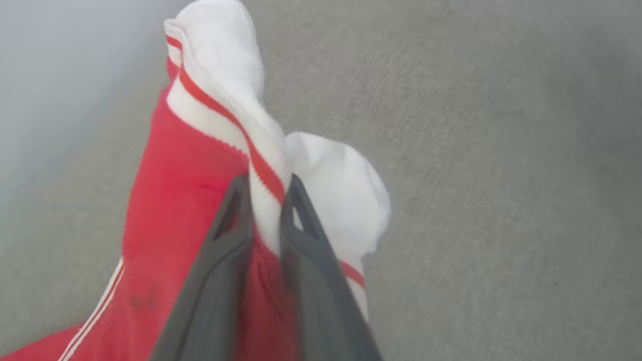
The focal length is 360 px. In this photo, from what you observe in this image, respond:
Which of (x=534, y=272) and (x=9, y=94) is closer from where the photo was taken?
(x=534, y=272)

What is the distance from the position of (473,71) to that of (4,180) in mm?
529

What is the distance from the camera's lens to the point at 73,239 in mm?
262

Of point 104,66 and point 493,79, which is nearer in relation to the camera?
point 493,79

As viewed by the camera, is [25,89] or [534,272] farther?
[25,89]

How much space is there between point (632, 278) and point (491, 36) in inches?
8.52

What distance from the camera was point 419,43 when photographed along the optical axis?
33.0cm

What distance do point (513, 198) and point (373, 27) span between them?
19.2 centimetres

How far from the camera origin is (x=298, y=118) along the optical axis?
0.971 ft

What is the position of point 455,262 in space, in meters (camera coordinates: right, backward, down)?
(0.087, -0.249, 0.053)

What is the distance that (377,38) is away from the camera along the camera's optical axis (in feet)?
1.093

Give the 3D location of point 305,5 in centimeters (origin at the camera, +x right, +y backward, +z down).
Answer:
(-1.6, -35.9, -17.9)

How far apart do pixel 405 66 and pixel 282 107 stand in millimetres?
113

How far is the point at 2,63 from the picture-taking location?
33.7 cm

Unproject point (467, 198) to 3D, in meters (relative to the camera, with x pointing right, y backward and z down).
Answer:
(0.102, -0.268, 0.012)

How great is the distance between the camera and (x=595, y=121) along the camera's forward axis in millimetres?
302

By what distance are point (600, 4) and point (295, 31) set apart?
0.291 metres

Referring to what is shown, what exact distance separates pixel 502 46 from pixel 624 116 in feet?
0.361

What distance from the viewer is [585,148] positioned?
11.46 inches

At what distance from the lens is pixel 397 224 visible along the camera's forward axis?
0.847 feet

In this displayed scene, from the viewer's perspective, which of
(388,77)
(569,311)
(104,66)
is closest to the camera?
(569,311)

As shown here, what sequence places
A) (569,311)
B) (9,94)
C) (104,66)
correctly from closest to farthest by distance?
1. (569,311)
2. (9,94)
3. (104,66)

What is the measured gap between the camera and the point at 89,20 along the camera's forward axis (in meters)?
0.406
